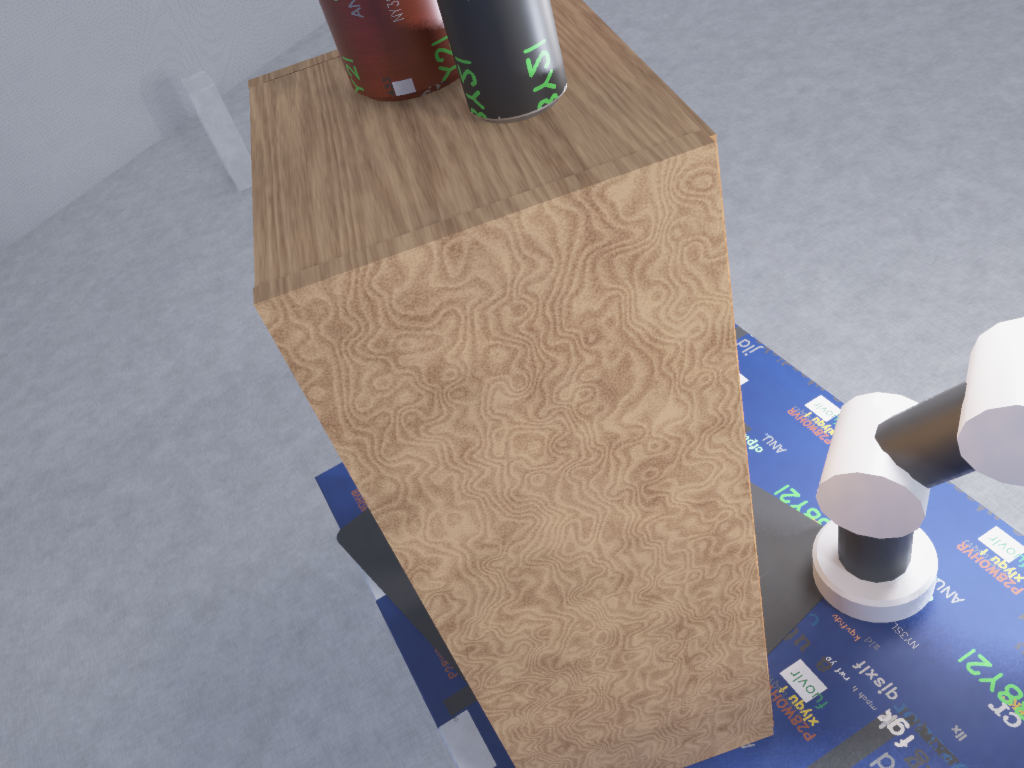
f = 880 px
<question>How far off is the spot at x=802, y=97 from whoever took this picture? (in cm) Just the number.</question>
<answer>292.7</answer>
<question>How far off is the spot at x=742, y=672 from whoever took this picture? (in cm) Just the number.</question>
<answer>69.0</answer>
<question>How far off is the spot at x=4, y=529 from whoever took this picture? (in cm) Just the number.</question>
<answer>233.5</answer>
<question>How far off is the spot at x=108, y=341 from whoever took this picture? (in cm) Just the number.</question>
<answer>289.0</answer>
